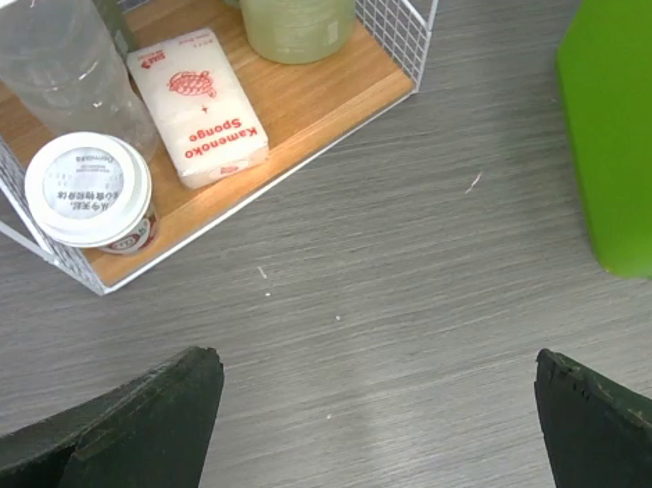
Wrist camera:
Operator: Is a small rightward camera yaw a good way to centre the lidded cup? Answer in JSON.
Robot: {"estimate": "no"}
Operator: Suppose the image is rotated so its right edge becomes the top edge. Would the white sponge packet at (x=196, y=104) be below or above the lidded cup? Answer in JSON.
Robot: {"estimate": "above"}
Operator: If you spun the picture half a turn, which of the white sponge packet at (x=196, y=104) or the lidded cup would sit lower in the frame? Answer in JSON.
Robot: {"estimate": "the white sponge packet"}
